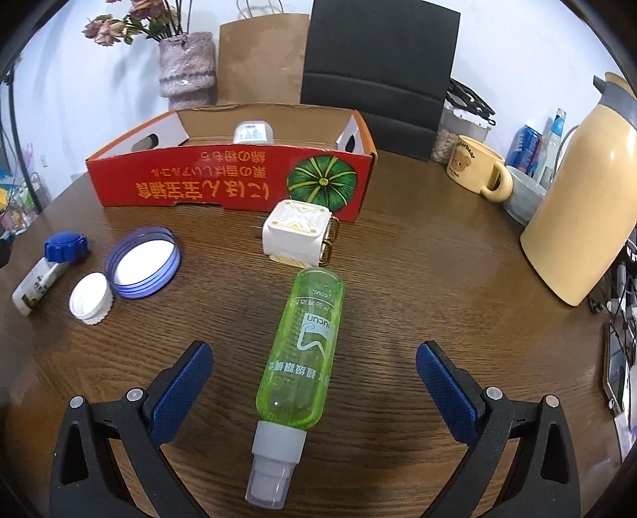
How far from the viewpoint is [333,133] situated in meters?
0.357

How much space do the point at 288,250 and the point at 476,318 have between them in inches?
6.25

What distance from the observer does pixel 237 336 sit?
5.53 inches

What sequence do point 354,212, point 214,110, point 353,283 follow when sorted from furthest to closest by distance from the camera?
point 214,110 → point 354,212 → point 353,283

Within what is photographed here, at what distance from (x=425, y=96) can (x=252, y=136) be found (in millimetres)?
323

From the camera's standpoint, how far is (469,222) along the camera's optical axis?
263 mm

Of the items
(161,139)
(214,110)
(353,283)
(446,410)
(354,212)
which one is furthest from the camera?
(214,110)

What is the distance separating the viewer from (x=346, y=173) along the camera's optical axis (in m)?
0.187

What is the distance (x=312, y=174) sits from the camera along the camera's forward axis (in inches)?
7.49

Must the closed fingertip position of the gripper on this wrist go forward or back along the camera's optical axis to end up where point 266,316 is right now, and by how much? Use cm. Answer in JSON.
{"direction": "forward", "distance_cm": 2.3}

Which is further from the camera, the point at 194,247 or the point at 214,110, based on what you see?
the point at 214,110

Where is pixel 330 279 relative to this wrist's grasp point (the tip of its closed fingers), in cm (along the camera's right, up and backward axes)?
(0.7, 3.1, -0.9)

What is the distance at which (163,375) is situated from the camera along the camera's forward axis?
0.072 metres

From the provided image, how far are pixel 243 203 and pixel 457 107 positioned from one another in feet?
1.306

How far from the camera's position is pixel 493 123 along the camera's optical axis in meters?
0.309

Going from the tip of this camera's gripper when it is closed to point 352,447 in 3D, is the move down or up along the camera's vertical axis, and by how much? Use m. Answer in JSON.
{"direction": "down", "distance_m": 0.056}

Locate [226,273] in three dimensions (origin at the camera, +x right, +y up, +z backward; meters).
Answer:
(-0.066, -0.002, -0.172)

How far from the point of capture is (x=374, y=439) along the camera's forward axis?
10.5 cm

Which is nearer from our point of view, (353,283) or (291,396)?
(291,396)

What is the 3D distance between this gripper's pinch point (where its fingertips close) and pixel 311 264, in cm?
6.2

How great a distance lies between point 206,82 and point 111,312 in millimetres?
495

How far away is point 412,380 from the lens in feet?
0.426

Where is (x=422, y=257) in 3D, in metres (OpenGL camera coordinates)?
(0.097, 0.012, -0.207)

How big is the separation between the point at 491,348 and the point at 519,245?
0.669 ft

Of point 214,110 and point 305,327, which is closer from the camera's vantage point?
point 305,327

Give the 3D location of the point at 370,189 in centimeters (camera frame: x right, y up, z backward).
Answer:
(6.7, 9.7, -28.1)

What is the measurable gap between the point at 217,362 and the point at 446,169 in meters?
0.457
